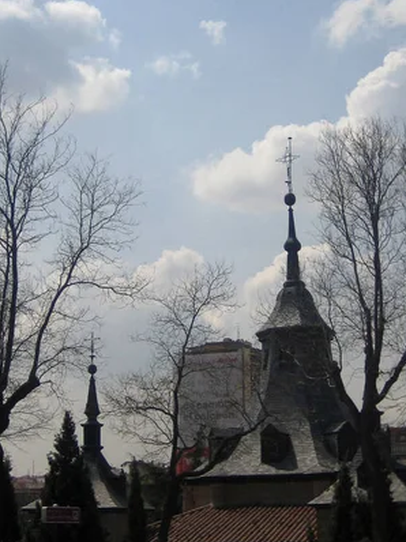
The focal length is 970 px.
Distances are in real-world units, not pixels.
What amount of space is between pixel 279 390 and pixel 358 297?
1252 inches

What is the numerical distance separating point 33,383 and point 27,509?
10.6m

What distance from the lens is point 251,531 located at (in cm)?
4687

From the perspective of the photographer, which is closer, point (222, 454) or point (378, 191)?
point (378, 191)

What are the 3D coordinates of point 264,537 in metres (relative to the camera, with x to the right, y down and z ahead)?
(2.91, 12.51, 45.80)

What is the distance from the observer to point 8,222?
24.3m

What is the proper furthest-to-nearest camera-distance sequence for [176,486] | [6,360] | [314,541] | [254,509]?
[254,509], [314,541], [176,486], [6,360]

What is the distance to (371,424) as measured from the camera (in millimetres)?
24774

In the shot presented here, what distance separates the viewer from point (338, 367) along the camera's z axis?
24.8m

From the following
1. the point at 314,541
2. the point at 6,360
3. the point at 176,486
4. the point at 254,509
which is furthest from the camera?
the point at 254,509

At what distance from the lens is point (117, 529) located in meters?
61.3

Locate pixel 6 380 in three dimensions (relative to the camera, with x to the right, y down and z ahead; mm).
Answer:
(-4704, 2623, 23373)

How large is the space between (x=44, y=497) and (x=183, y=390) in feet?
50.2

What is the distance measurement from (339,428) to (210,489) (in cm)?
785

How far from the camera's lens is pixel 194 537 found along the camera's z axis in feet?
153

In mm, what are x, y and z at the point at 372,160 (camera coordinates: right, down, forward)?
(4427, -2896, 25369)

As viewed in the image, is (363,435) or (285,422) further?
(285,422)

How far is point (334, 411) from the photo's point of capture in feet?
183

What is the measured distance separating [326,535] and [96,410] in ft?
107

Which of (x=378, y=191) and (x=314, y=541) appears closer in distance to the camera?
(x=378, y=191)

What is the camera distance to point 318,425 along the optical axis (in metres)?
54.5

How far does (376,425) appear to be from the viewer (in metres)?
28.0

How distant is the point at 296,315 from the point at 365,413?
28947 millimetres
